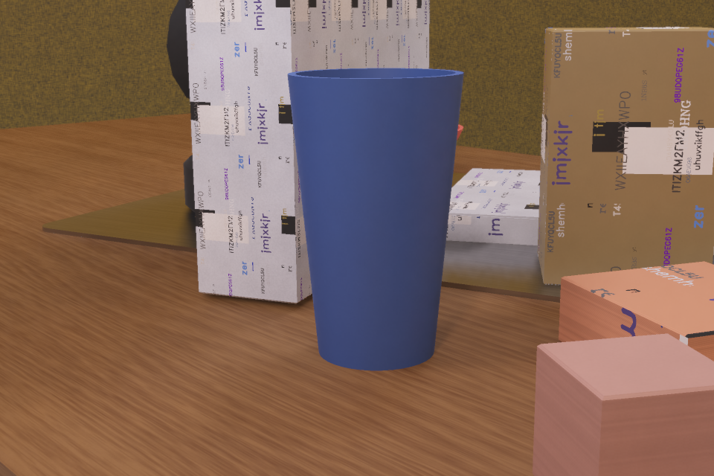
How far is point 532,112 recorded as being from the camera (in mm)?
3566

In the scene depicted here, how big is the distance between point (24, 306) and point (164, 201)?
25.0 centimetres

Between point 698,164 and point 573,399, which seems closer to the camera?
point 573,399

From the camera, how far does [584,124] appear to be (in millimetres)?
458

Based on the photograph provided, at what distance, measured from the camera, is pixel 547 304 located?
0.456 meters

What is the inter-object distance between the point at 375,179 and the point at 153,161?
596 millimetres

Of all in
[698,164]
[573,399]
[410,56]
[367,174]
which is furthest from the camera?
[410,56]

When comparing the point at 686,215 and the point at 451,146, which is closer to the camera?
the point at 451,146

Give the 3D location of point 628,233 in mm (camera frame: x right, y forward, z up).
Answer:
(130, 467, 2)

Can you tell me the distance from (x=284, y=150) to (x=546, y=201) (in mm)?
131

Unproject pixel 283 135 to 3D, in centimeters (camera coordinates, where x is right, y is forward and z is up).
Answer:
(-3.3, 43.3, 4.6)

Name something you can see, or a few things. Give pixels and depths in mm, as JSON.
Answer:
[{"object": "cup", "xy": [375, 207], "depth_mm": 353}]

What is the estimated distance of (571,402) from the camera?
0.842ft

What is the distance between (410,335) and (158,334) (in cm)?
11.5

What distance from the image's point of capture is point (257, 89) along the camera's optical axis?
0.434m

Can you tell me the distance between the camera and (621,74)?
17.73 inches

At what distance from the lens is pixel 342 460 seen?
0.980 feet

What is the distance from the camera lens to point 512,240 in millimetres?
562
